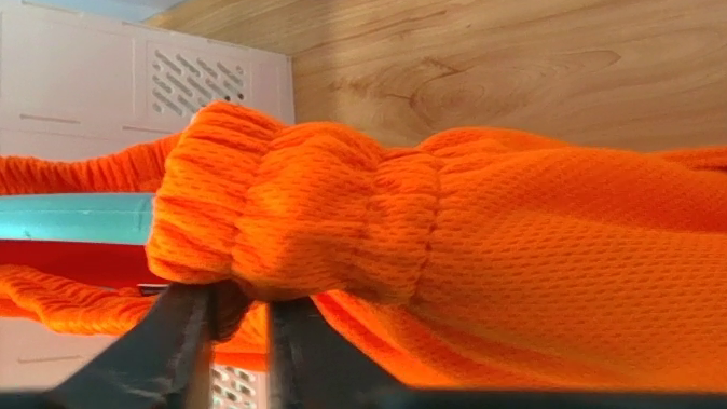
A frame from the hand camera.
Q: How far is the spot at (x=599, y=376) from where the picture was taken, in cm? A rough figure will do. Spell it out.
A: Thirteen centimetres.
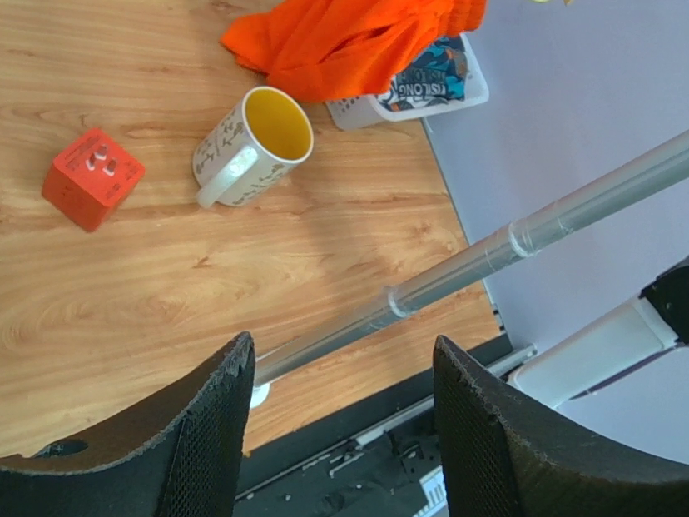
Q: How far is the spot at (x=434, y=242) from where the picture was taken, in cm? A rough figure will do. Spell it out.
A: Eighty-eight centimetres.
